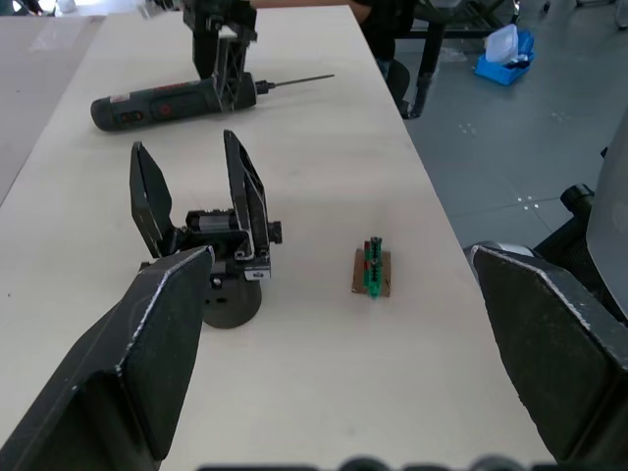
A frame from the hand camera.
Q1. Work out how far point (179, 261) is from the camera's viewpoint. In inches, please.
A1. Depth: 3.2 inches.

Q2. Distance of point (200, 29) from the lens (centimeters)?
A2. I'd estimate 34.8 centimeters.

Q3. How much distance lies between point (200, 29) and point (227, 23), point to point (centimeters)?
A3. It comes to 2.6 centimeters.

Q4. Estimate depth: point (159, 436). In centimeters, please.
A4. Roughly 6.7 centimeters.

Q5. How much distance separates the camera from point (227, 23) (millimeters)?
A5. 342 millimeters.

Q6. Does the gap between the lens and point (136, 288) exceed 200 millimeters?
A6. No

